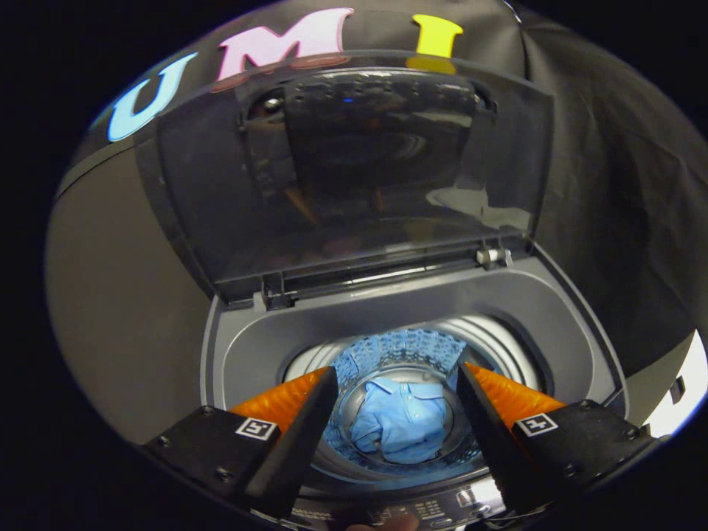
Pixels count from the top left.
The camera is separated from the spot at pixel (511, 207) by 22 centimetres.
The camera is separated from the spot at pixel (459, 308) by 24 centimetres.
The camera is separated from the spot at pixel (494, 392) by 9 centimetres.
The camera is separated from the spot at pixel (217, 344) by 21 centimetres.
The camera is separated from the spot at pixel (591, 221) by 41 centimetres.
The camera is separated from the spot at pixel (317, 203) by 21 centimetres.
